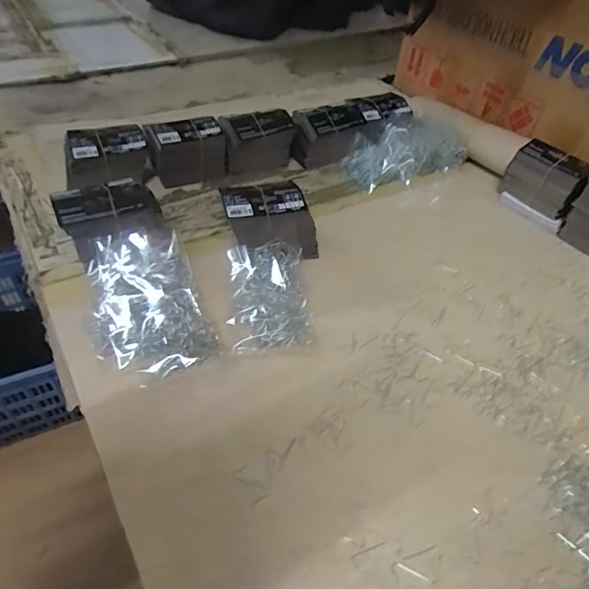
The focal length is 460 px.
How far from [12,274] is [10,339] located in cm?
18.7

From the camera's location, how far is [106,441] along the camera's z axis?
402 mm

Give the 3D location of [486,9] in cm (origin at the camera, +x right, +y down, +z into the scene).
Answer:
(31.9, -47.2, 76.2)

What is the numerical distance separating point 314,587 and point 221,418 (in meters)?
0.154

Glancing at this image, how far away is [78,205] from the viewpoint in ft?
1.677

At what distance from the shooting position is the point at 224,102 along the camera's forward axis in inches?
36.19

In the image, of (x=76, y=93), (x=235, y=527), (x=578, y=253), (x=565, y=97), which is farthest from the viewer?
(x=76, y=93)

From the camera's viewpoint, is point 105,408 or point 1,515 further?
point 1,515

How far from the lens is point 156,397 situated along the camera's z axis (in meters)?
0.434

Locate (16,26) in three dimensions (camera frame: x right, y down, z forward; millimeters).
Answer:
(-641, -617, 1059)

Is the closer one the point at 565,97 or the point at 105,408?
the point at 105,408

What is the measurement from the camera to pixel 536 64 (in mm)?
735

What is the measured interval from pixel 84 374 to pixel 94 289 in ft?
0.339

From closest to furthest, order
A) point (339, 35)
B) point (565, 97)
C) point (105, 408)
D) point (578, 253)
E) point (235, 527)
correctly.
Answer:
point (235, 527) < point (105, 408) < point (578, 253) < point (565, 97) < point (339, 35)

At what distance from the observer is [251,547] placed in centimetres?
35.3

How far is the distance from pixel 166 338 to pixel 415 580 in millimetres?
302

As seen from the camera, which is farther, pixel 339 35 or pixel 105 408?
pixel 339 35

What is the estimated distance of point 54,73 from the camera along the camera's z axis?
2.953 feet

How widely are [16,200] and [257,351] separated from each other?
0.403 metres

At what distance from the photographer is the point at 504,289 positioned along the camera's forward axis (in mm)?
583

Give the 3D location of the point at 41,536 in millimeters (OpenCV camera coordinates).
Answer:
(-538, 515, 979)

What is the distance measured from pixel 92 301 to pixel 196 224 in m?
0.180

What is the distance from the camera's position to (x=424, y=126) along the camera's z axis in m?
0.744
